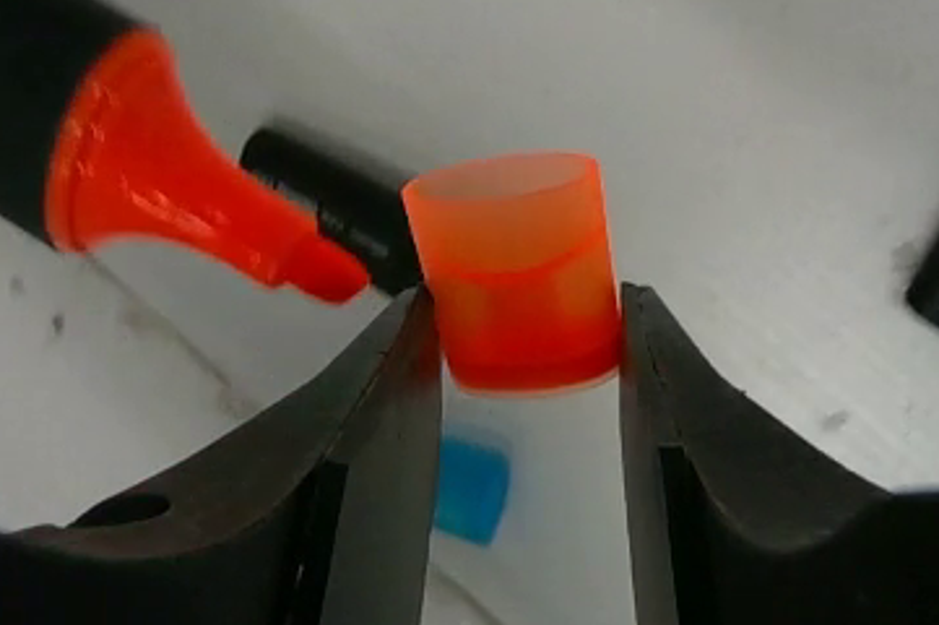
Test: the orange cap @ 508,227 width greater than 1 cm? Yes.
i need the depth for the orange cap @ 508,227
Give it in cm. The orange cap @ 508,227 sits about 13.2 cm away.
